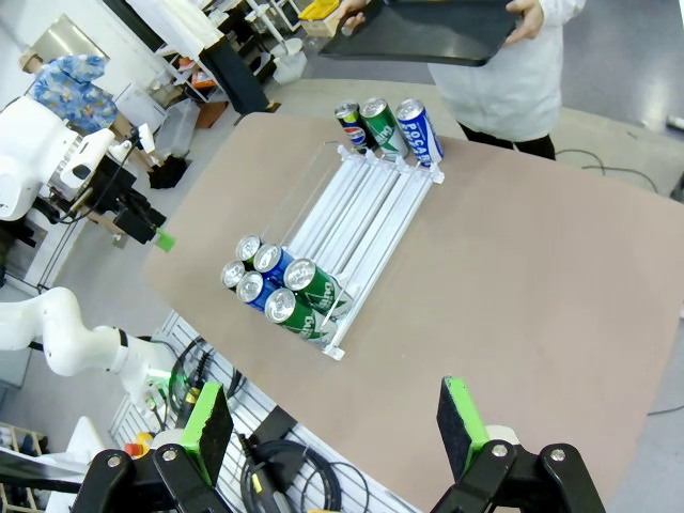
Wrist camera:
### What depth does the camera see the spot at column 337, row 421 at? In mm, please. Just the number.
583

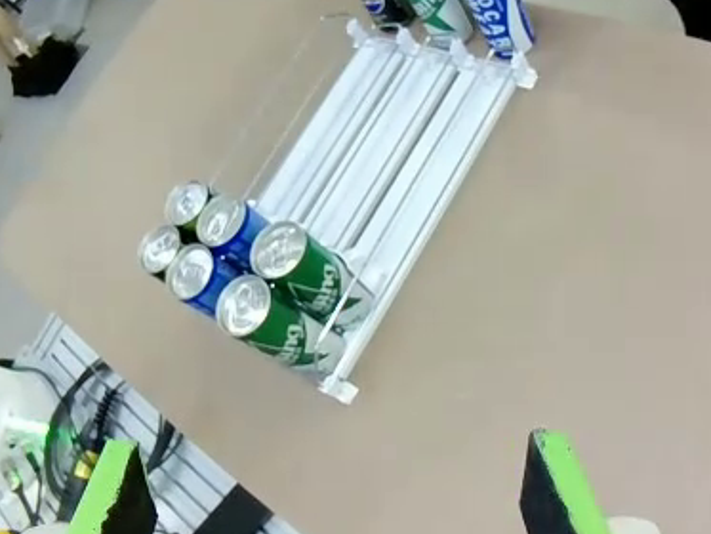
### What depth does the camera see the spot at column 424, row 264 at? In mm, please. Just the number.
655

